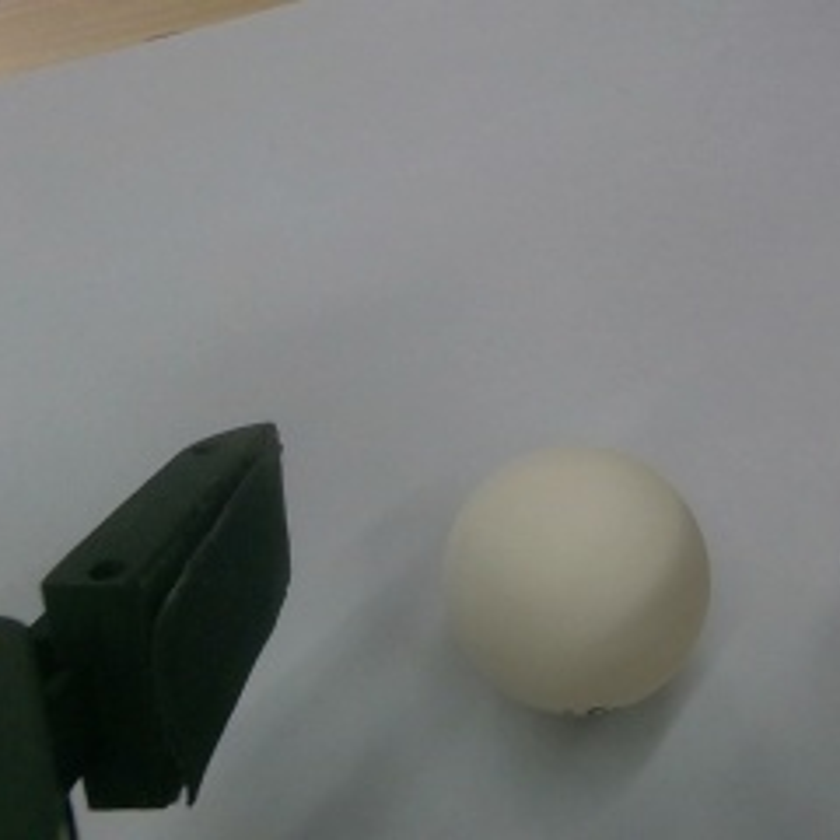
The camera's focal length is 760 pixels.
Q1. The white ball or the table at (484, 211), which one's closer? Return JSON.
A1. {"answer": "white ball"}

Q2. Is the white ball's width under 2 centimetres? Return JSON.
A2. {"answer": false}

